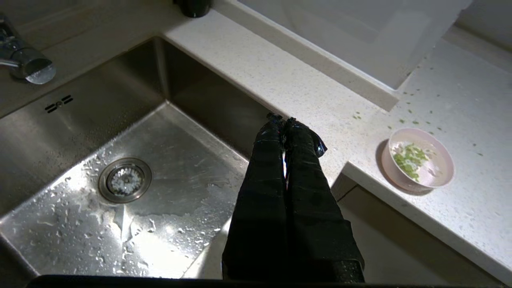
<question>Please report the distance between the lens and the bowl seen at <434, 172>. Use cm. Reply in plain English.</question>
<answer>In this image, the depth of the bowl seen at <434, 172> is roughly 45.4cm.</answer>
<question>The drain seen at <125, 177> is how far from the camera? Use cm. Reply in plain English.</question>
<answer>Seen from the camera, the drain seen at <125, 177> lies at a depth of 60.8cm.</answer>
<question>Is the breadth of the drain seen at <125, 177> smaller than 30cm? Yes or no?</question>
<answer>Yes</answer>
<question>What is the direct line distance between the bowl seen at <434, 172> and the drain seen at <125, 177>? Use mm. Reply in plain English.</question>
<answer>From the bowl seen at <434, 172> to the drain seen at <125, 177> it is 640mm.</answer>
